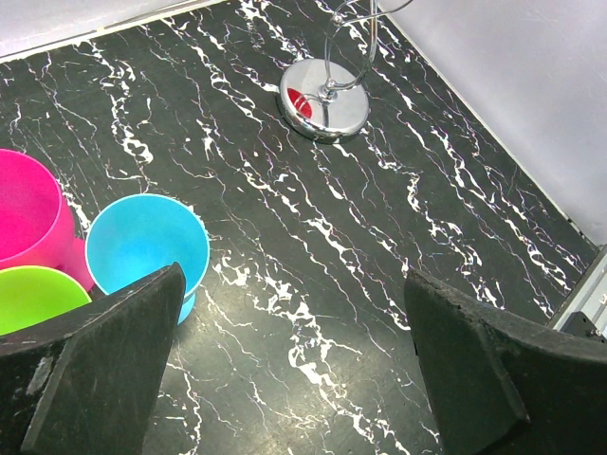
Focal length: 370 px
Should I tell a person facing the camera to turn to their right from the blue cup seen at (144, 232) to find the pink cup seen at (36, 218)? Yes.
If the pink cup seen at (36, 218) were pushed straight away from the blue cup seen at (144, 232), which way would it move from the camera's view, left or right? Left.
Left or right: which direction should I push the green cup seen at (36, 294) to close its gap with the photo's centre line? Right.
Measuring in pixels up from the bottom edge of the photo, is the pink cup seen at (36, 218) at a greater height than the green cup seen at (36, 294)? Yes.
